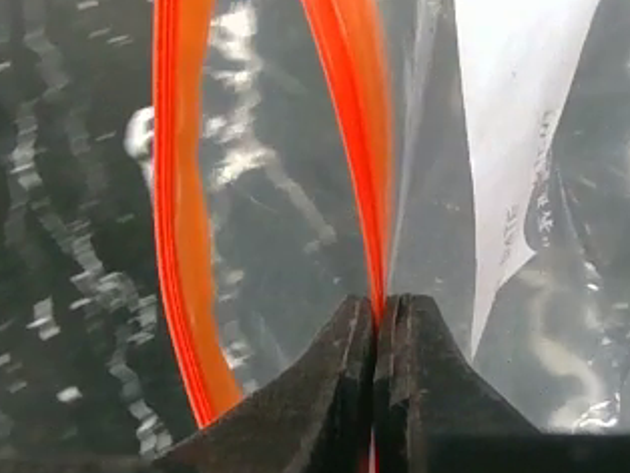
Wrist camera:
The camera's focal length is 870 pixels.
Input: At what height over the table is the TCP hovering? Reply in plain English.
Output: I'd estimate 173 mm.
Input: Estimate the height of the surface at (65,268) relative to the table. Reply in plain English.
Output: Its height is 0 mm.
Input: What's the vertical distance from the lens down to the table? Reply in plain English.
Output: The camera is at 312 mm.
